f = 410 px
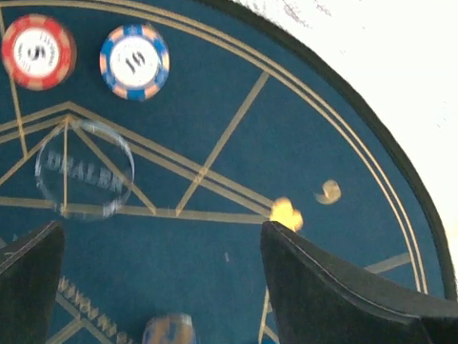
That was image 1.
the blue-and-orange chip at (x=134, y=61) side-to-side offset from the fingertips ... 2 cm left.
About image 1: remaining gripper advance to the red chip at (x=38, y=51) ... 12 cm.
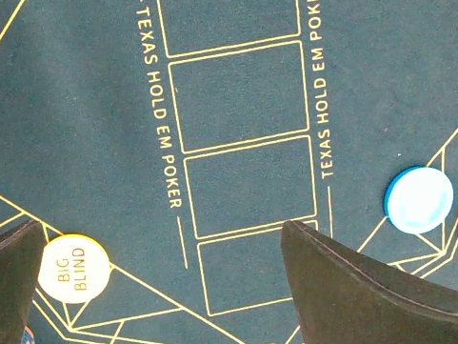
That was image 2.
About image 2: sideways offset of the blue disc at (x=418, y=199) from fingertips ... 18 cm right.
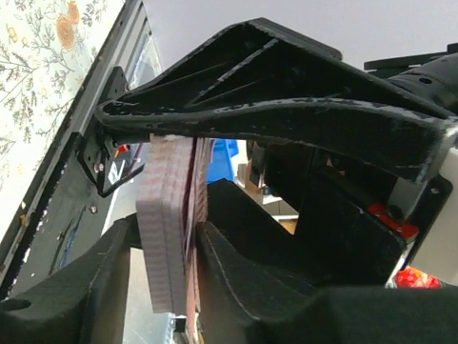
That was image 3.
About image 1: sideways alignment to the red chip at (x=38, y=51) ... 7 cm left.
